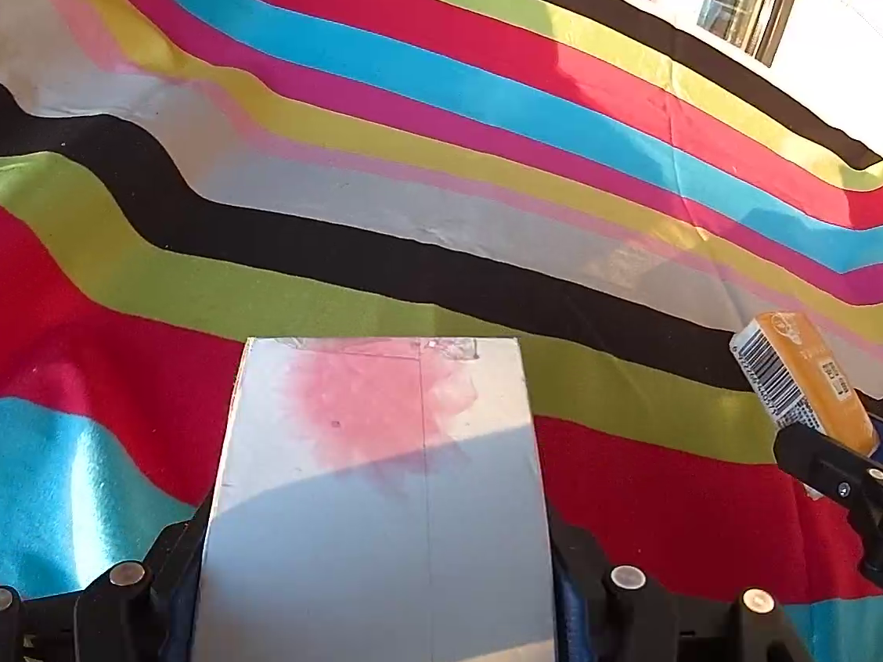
Q1. Identify the smaller object in real life: the small white cube box at pixel (376, 599) or the pink stain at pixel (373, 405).
[A] the pink stain
[B] the small white cube box
A1. [A]

Q2. Looking at the frame, which way is the pink stain from the small white cube box at pixel (376, 599), up or down?
[A] up
[B] down
A2. [A]

